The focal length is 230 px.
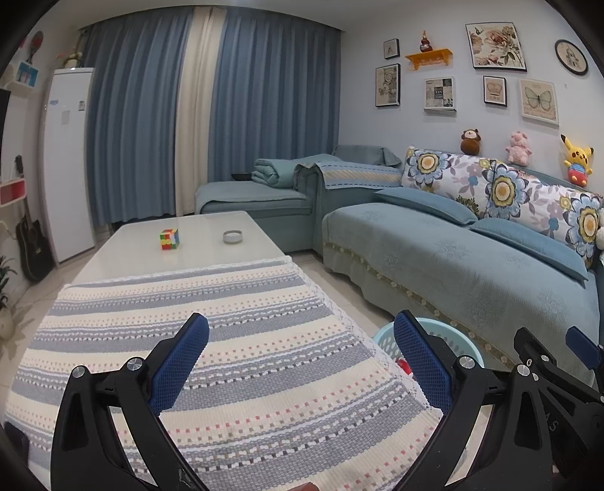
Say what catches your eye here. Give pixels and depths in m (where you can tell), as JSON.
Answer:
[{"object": "worktop", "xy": [124, 249], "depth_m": 0.669}, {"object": "colour cube", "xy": [170, 239], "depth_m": 0.689}, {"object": "striped woven cloth", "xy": [234, 332], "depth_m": 0.371}, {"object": "small grey ring", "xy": [232, 237]}]

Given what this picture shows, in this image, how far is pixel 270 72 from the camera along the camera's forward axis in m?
1.946

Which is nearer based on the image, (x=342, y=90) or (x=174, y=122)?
(x=174, y=122)

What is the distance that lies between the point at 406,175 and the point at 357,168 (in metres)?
0.376

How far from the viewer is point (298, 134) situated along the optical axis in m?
2.338

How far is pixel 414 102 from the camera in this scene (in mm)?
1524

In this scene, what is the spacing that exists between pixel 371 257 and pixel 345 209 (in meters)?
0.355

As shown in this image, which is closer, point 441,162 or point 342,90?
point 441,162

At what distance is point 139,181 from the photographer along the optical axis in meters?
1.750

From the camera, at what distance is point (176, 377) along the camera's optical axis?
2.78 inches

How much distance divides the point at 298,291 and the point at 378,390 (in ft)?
0.935

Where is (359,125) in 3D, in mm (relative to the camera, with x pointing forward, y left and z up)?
(2195, -620, 1337)

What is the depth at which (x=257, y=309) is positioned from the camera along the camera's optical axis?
17.11 inches

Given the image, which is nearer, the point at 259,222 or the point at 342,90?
the point at 259,222

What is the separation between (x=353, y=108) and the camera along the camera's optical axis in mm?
2221

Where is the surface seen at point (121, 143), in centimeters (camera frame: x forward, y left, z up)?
(150.9, 167.9, 99.5)

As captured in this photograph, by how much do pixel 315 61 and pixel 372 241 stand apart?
2413 millimetres

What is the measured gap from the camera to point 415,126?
1600 mm
